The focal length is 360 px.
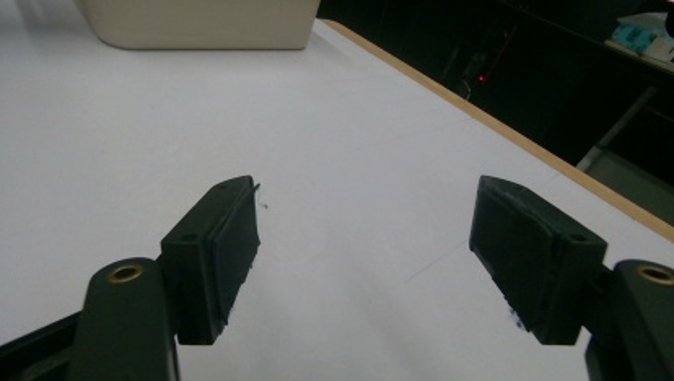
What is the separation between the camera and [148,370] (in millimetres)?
46

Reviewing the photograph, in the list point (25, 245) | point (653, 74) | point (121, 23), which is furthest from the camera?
point (653, 74)

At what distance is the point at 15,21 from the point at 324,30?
38.9 cm

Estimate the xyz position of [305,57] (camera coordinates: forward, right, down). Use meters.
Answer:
(0.456, -0.041, -0.171)

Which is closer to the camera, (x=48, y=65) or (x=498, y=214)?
(x=498, y=214)

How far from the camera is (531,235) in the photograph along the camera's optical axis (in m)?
0.077

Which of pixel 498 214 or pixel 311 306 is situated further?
pixel 311 306

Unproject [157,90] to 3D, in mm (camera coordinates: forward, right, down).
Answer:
(304, -156, -87)

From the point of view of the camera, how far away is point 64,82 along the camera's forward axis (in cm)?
27.8

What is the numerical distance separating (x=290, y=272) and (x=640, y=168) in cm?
166.8

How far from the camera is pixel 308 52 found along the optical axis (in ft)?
1.552

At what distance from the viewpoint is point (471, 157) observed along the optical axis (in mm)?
365

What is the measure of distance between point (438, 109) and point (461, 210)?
194mm

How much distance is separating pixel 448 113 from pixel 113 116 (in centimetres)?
35.8

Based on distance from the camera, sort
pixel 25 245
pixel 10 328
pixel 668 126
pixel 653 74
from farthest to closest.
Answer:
pixel 668 126 → pixel 653 74 → pixel 25 245 → pixel 10 328

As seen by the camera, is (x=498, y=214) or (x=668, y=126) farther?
(x=668, y=126)

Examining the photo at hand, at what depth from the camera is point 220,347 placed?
157 mm

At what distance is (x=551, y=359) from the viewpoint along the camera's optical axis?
20.0cm

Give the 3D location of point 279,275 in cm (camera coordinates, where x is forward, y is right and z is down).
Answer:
(19.4, -3.2, 4.7)

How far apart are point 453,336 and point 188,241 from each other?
0.172m

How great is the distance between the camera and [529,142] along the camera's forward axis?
0.488 m

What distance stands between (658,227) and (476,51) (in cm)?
167.4

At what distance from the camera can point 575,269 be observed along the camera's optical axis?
6.9 cm
